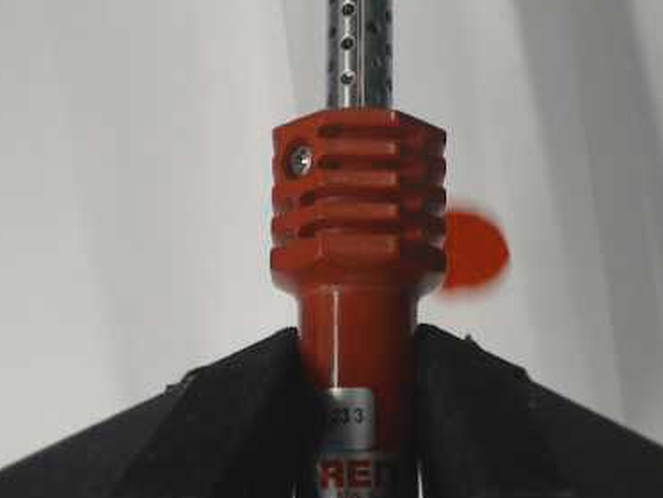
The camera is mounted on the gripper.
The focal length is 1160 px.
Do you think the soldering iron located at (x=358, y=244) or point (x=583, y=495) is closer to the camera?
point (x=583, y=495)
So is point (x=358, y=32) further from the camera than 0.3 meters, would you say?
No.
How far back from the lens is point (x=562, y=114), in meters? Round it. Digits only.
0.22
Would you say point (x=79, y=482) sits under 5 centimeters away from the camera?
No.
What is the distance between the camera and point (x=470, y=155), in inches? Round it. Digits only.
9
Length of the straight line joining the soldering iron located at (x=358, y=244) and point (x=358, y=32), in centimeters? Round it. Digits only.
3
